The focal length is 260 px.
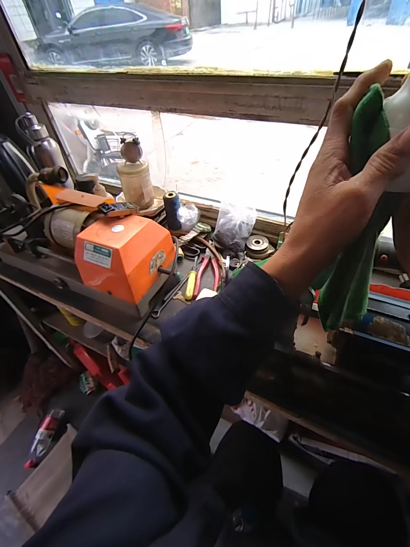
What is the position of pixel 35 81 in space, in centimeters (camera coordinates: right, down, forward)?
(-42.9, -48.6, 66.1)

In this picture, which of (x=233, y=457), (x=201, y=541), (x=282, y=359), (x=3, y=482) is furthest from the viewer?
(x=3, y=482)

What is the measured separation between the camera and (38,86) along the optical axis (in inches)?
26.57

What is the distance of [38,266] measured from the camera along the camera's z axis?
0.619 meters

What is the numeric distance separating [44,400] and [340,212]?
1306 millimetres

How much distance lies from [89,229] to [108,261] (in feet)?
0.286

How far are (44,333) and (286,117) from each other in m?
1.122

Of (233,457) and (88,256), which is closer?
(88,256)

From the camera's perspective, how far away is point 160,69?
0.533 metres

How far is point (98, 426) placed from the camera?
243mm

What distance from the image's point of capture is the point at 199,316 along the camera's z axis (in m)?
0.259

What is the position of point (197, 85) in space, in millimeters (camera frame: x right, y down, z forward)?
(-15, -372, 519)

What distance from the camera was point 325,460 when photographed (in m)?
0.623

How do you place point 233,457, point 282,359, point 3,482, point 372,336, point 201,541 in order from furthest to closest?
point 3,482 > point 233,457 > point 282,359 > point 372,336 > point 201,541

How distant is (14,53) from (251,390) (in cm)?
92.7

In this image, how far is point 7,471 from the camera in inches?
37.90

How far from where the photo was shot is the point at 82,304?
59.4 cm

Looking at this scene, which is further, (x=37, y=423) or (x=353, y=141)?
(x=37, y=423)

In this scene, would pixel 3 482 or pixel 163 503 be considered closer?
pixel 163 503

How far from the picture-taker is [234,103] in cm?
50.9

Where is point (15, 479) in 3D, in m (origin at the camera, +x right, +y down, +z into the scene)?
(-0.711, 0.769, 0.979)

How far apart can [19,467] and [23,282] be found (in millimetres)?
818

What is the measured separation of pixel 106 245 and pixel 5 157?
435 millimetres
